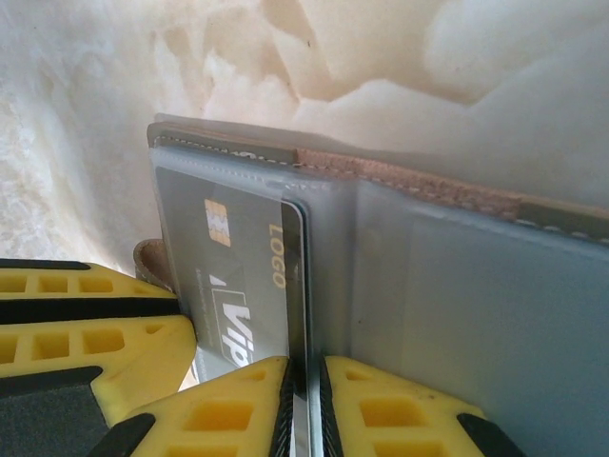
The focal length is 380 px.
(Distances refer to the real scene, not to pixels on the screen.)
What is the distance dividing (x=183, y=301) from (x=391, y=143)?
0.09m

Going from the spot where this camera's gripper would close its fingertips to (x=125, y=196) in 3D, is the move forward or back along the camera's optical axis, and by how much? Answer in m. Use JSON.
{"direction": "forward", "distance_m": 0.051}

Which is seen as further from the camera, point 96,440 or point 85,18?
point 85,18

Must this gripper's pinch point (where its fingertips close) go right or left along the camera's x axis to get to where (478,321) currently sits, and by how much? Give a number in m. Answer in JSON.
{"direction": "right", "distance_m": 0.028}

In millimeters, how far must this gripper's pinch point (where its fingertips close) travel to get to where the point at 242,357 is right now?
24

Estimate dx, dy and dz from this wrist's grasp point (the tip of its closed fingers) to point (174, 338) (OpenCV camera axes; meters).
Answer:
(-0.040, -0.004, 0.018)

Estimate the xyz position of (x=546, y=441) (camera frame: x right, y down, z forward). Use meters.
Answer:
(0.040, 0.035, 0.061)

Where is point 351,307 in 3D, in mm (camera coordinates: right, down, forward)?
(10, 16, 79)

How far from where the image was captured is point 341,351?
8.6 cm

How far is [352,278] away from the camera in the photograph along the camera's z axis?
3.00 inches

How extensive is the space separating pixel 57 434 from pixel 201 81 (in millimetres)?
90

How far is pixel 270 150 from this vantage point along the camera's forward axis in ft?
0.28

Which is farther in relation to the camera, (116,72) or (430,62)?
(116,72)

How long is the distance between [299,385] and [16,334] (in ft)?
0.23

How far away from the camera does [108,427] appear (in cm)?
9.1

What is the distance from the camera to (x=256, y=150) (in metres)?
0.09

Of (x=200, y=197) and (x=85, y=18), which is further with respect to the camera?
(x=85, y=18)

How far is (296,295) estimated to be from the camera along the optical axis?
8.3 centimetres

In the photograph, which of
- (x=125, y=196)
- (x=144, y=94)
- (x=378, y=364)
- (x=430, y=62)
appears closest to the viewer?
(x=430, y=62)

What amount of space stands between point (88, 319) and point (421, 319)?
3.90 inches

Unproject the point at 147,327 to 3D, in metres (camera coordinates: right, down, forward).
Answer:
(-0.046, 0.028, 0.110)

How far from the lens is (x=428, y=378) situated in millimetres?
72

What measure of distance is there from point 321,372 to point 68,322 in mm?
70

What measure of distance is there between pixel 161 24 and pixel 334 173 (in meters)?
0.06

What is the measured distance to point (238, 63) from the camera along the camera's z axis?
0.275 ft

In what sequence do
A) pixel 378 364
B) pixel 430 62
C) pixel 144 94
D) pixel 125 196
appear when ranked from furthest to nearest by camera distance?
pixel 125 196
pixel 144 94
pixel 378 364
pixel 430 62

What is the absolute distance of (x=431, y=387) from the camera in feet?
0.24
